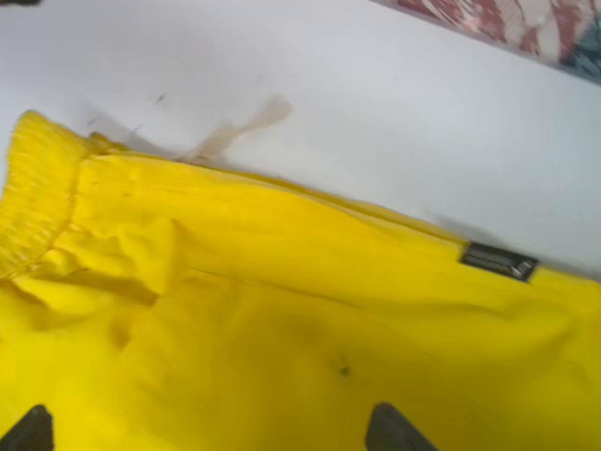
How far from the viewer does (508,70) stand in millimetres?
369

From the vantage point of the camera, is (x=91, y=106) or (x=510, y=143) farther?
(x=510, y=143)

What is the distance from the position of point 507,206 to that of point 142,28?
340 mm

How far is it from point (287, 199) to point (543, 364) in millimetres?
159

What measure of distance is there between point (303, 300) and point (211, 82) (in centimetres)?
19.7

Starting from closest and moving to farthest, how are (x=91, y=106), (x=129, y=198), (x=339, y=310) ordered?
(x=129, y=198), (x=339, y=310), (x=91, y=106)

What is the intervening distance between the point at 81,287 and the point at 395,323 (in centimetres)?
17.9

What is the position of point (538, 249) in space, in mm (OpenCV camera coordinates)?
(150, 13, 293)

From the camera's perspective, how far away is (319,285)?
0.238m

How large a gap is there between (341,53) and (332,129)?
8.6cm

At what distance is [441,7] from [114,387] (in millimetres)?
439

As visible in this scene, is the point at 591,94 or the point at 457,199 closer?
the point at 457,199

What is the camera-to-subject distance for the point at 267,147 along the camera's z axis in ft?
0.970

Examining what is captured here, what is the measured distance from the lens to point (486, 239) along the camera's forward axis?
290 mm

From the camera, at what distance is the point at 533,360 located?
24.2 centimetres

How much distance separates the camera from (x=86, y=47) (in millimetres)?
317

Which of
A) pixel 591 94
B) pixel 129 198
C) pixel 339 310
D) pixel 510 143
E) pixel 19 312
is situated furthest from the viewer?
pixel 591 94

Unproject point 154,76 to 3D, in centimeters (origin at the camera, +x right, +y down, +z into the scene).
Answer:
(-13.0, -12.6, 31.2)

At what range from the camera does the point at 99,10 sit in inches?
13.44

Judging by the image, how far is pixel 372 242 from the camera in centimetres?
24.2

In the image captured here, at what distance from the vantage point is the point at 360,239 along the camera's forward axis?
24.1 centimetres

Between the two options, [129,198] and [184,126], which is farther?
[184,126]

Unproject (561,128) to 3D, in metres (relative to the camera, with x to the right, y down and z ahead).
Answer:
(0.195, -0.072, 0.345)
